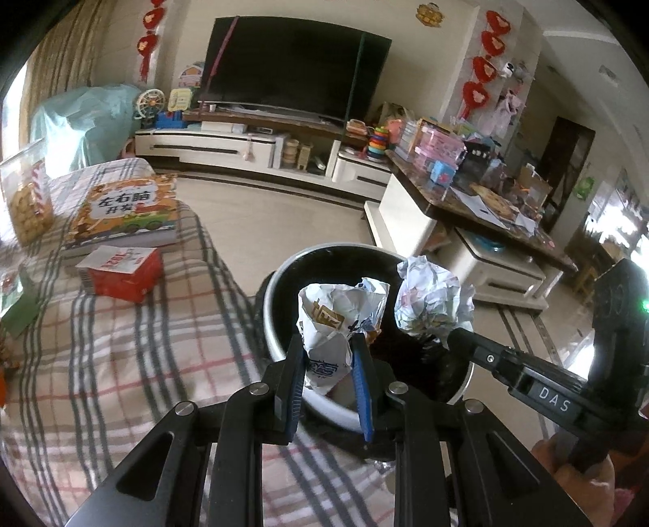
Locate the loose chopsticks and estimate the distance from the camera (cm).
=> not in this picture
How far from the camera would you say the trash bin near x=280, y=284 is?
=> 20.6 centimeters
